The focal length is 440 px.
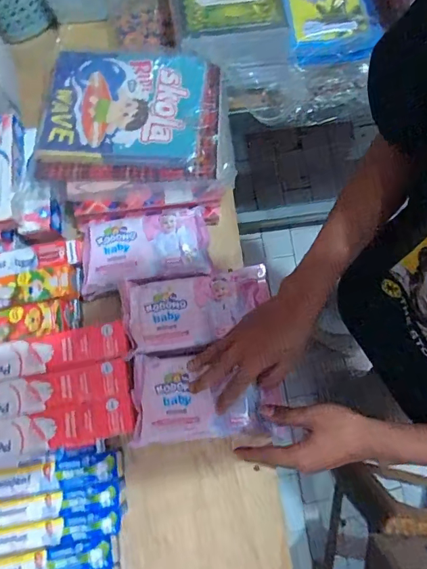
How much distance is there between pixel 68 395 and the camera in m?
0.580

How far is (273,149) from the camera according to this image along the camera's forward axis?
1434mm

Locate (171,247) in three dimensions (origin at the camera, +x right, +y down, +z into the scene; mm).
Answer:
(-55, -51, 595)

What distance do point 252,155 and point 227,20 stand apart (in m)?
0.863

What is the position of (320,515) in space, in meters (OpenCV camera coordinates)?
(0.301, 0.634, 1.250)

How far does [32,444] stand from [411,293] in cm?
47.7

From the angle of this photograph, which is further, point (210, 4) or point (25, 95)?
point (25, 95)

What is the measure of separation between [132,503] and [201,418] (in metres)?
0.160

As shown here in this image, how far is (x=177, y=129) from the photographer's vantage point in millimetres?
570

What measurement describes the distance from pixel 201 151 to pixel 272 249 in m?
0.891

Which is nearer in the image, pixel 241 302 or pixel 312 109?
pixel 241 302

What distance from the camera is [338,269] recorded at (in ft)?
1.588

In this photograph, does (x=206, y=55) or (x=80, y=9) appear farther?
(x=80, y=9)

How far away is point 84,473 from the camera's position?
23.50 inches

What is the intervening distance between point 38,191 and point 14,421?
11.51 inches

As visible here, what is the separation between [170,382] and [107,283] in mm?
158

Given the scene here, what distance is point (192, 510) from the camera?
60.2 centimetres

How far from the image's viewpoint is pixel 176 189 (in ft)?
2.031

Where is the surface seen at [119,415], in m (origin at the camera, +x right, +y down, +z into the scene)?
(-0.113, 0.158, 0.569)

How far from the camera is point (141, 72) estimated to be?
0.594 m

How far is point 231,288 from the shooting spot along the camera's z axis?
0.584 metres
